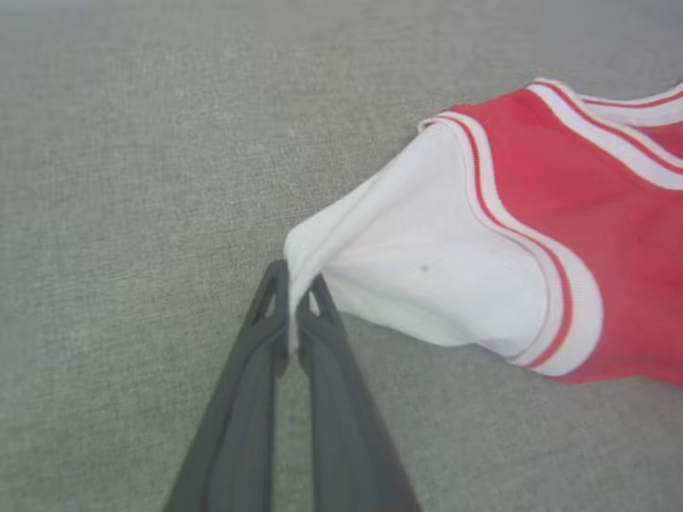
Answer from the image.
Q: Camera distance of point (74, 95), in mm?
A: 159 mm
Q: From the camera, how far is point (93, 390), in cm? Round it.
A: 12 cm
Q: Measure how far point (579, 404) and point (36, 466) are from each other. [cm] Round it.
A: 21 cm
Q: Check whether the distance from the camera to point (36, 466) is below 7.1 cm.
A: No
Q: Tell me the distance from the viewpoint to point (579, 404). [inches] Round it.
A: 6 in
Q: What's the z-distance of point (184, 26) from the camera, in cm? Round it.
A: 19 cm
